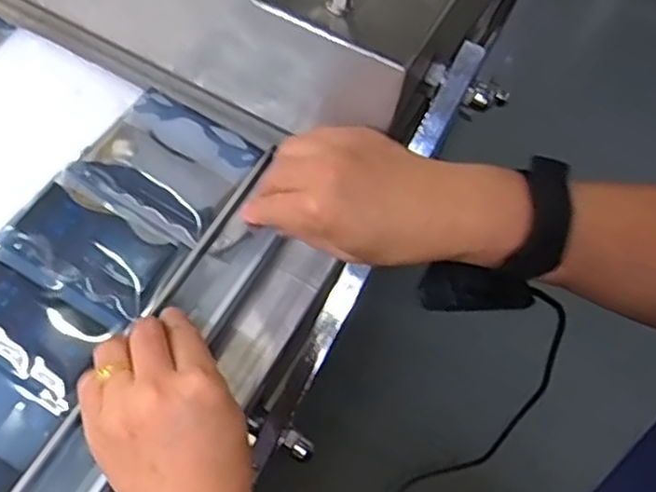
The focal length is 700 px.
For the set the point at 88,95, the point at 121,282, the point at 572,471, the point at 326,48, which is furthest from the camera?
the point at 572,471

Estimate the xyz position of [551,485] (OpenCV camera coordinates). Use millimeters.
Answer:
(333, 359, 1100)

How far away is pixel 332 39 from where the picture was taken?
0.394 m

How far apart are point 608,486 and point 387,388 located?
2.498 ft

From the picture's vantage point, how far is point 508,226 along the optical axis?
0.398 m

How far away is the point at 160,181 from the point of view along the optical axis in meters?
0.489

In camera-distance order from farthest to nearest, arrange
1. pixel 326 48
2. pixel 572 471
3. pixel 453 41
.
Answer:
pixel 572 471 > pixel 453 41 > pixel 326 48

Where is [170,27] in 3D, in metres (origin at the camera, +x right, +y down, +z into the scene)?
(-0.106, -0.148, 0.458)

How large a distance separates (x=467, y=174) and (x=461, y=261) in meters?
0.050

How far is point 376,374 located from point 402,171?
0.672m

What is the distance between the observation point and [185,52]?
1.550 ft

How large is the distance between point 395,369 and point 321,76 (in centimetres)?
68.2

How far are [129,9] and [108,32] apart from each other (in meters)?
0.042

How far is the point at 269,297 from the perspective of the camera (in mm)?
486

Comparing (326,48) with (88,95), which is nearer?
(326,48)

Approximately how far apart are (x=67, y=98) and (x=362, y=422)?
69.8 centimetres

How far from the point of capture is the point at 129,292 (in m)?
0.436

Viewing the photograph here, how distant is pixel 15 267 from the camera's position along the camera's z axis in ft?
1.418

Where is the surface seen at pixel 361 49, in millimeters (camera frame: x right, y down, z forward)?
(18, -110, 389)

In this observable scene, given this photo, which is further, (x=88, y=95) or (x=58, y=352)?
(x=88, y=95)

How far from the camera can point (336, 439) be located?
1.038m

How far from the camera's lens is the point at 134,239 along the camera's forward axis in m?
0.456

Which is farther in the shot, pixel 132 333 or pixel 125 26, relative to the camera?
pixel 125 26
